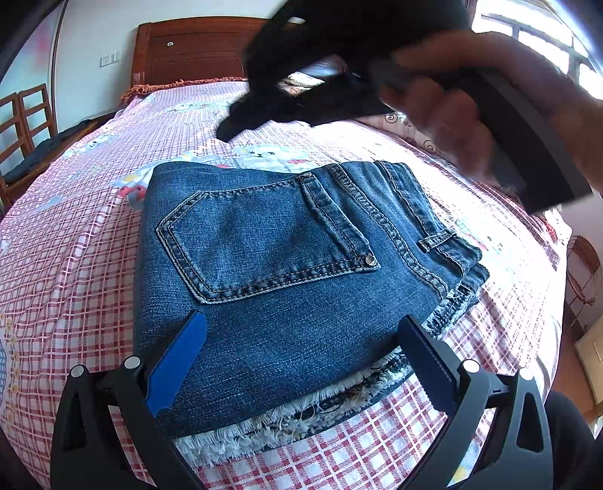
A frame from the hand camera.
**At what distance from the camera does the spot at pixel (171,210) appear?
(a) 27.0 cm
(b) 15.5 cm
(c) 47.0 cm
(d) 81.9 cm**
b

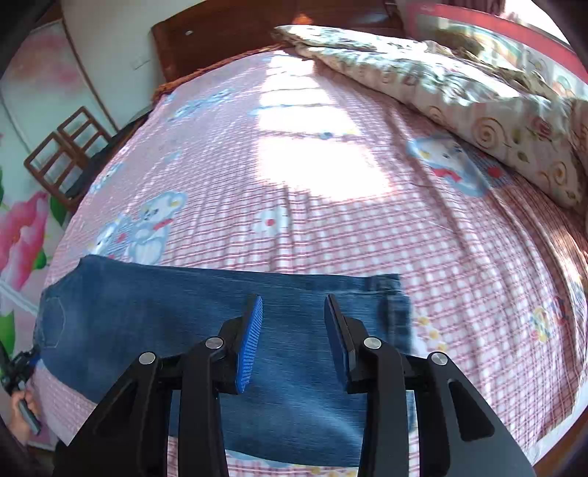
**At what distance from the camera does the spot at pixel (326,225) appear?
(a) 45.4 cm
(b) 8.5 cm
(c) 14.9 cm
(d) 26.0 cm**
d

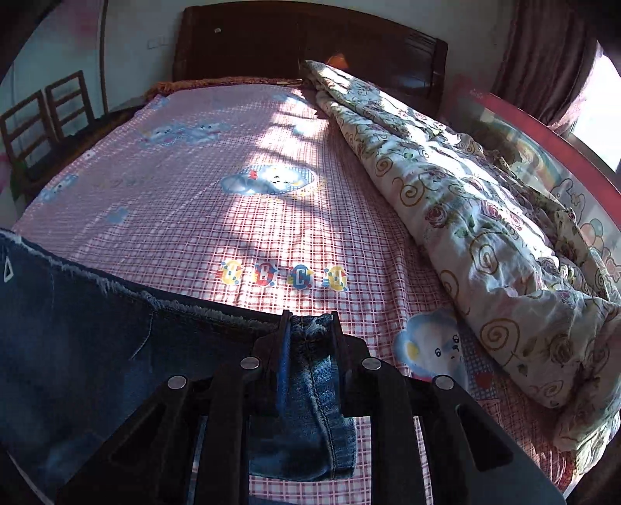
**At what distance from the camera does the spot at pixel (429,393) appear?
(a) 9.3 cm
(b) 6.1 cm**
b

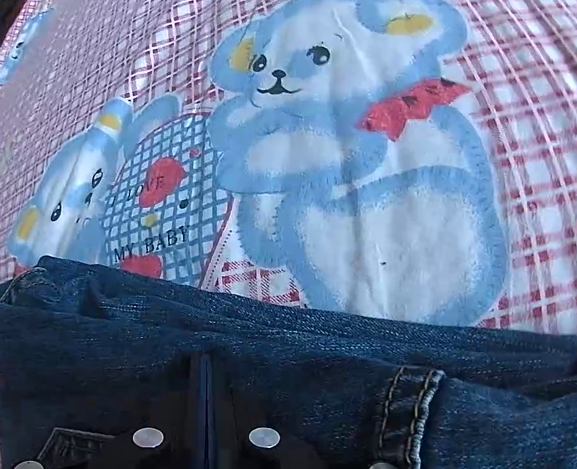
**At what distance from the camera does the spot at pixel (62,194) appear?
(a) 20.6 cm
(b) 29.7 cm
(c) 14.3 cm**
a

